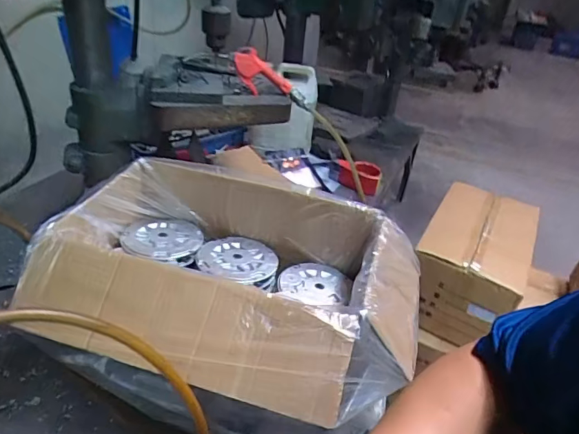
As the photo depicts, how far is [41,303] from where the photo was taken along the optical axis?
21.33 inches

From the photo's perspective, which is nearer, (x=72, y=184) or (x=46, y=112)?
(x=72, y=184)

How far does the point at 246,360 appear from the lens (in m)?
0.515

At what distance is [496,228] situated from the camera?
1.107 meters

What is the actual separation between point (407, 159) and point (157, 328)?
172.8 centimetres

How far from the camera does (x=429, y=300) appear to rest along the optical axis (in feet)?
3.444

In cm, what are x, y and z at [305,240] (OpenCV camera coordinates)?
(2.9, 4.1, 78.2)

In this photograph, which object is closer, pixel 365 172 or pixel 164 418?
pixel 164 418

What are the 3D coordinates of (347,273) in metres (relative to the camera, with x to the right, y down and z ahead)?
(0.103, 0.101, 0.792)

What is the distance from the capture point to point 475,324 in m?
1.058

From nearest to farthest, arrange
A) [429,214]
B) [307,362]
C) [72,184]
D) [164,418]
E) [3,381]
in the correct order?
[307,362]
[164,418]
[3,381]
[72,184]
[429,214]

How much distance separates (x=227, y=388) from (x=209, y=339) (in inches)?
2.33

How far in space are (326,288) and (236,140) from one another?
65.7 cm

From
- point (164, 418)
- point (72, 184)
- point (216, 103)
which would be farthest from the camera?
point (72, 184)

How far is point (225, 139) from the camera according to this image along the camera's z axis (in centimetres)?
124.0

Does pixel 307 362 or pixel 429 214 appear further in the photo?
pixel 429 214

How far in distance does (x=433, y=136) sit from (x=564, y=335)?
2441mm

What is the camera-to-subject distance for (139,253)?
725 millimetres

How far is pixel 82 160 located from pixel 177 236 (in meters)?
0.266

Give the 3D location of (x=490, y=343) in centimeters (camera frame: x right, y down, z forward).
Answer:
(17.2, 10.8, 37.8)

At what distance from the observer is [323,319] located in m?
0.517

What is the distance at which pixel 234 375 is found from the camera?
1.670ft

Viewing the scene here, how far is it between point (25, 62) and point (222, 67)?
0.707m
